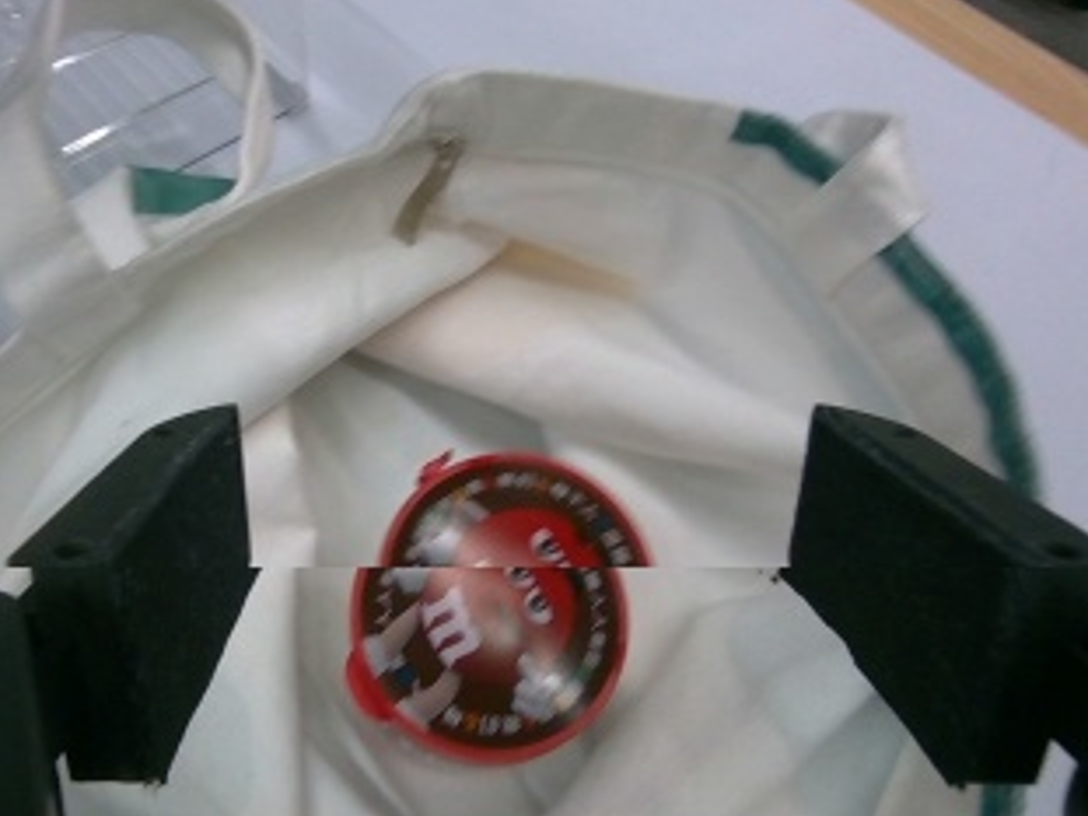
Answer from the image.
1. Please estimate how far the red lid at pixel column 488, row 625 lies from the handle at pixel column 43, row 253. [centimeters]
Close to 13.1 cm.
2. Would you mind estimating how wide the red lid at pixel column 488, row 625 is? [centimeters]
About 6.0 cm across.
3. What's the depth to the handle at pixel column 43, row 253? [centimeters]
Roughly 17.3 cm from the viewpoint.
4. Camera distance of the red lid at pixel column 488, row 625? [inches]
Depth: 6.4 in.
